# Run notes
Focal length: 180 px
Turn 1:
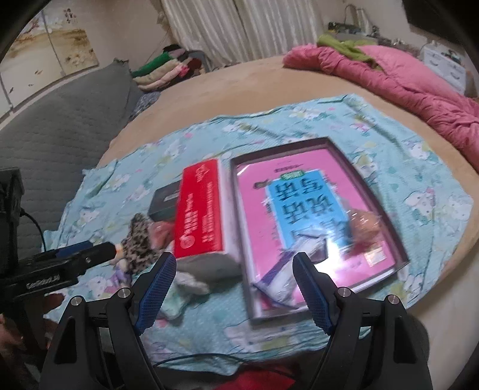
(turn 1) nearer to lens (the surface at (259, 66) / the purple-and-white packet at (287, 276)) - The purple-and-white packet at (287, 276).
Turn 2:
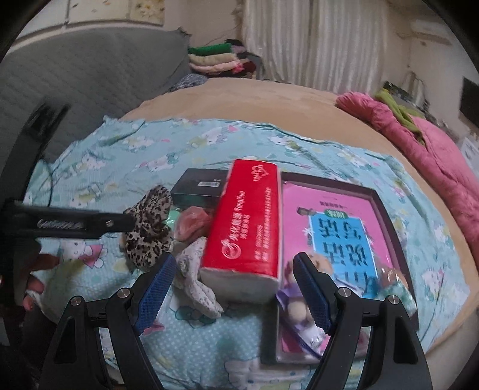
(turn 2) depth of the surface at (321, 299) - 71mm.
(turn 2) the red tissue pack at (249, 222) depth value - 187mm.
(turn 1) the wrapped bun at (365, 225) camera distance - 202mm.
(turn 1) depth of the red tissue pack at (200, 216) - 236mm.
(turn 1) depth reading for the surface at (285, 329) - 192mm.
